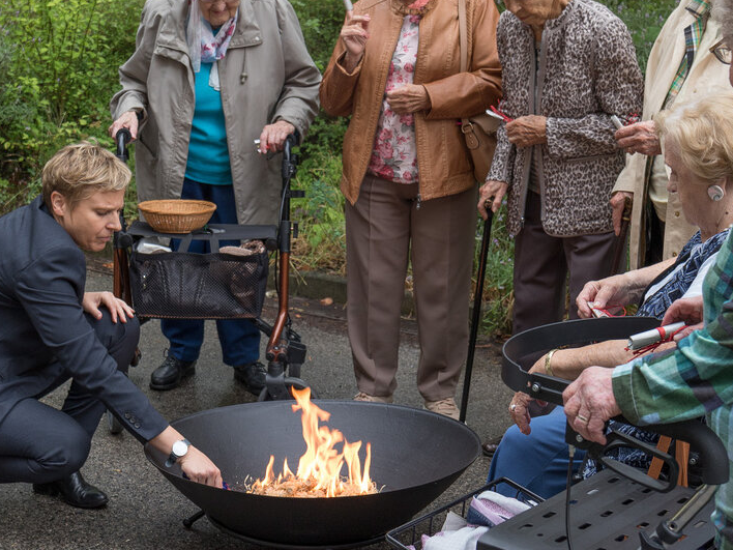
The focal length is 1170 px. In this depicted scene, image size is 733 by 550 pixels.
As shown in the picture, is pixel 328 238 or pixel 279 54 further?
pixel 328 238

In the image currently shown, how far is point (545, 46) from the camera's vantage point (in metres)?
4.04

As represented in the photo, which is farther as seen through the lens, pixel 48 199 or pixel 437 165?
pixel 437 165

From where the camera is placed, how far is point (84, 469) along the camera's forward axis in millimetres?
4279

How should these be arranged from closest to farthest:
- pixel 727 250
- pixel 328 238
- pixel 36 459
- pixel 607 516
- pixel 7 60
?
1. pixel 727 250
2. pixel 607 516
3. pixel 36 459
4. pixel 328 238
5. pixel 7 60

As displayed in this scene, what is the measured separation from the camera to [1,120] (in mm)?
7730

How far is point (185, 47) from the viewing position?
4.61 metres

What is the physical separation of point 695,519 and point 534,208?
2.01 m

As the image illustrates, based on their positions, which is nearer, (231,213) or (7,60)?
(231,213)

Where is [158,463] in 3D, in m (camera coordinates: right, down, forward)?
(-0.60, 0.54, 3.34)

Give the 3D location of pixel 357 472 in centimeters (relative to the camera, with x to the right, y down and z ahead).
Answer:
(-3, 62, 365)

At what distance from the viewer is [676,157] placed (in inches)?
110

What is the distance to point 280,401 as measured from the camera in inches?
149

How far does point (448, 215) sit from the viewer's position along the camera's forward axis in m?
4.46

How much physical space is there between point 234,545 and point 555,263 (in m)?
1.54

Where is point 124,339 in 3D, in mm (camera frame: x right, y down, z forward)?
(-854, 227, 4096)

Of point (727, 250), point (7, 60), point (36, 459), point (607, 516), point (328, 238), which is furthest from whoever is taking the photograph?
point (7, 60)

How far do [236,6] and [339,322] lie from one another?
2007 millimetres

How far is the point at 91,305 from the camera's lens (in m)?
3.98

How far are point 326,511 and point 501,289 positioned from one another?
2931 millimetres

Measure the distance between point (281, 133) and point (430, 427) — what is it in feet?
4.81

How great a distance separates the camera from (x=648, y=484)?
1.99 meters

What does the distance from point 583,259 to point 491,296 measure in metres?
1.86
